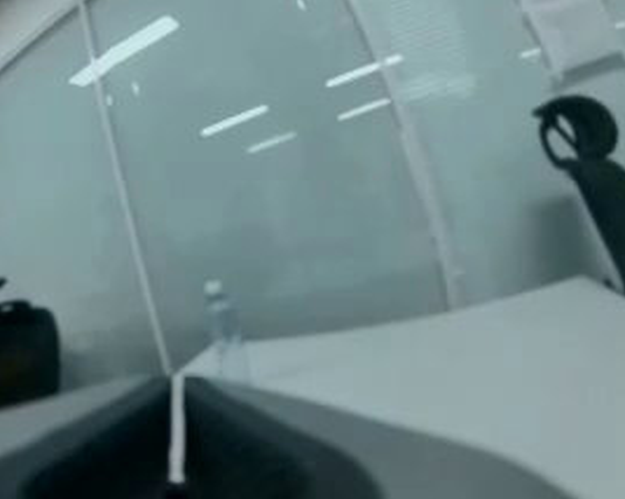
need distance pixel column 427, row 155 to pixel column 478, row 272
[A] 10.9 cm
[B] 20.4 cm
[C] 72.5 cm
[D] 38.5 cm
Answer:
[D]
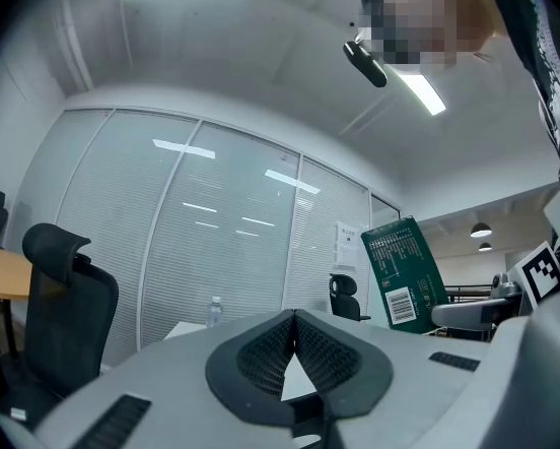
need distance pixel column 263, row 253 to pixel column 364, row 262
[A] 56.9 cm
[B] 118.5 cm
Answer:
[B]
